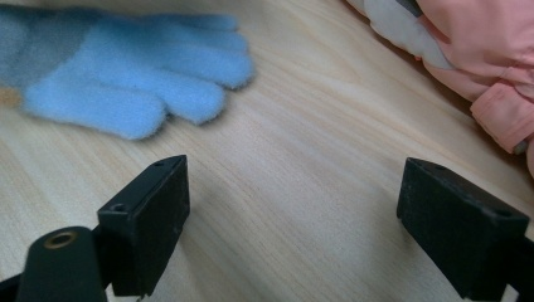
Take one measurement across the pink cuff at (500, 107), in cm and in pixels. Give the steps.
Real span ≈ 2.0 cm
Edge pixels: (485, 93), (528, 135)
Span in the image = √((528 − 485)² + (135 − 93)²) = 60 px
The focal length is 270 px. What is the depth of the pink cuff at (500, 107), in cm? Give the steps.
Distance = focal length × real span ÷ span in the image = 270 × 2.0 ÷ 60 = 9.0 cm
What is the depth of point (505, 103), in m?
0.098
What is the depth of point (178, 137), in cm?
12.1
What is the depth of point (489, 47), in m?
0.097
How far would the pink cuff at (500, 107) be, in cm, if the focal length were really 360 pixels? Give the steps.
Distance = focal length × real span ÷ span in the image = 360 × 2.0 ÷ 60 = 12.0 cm
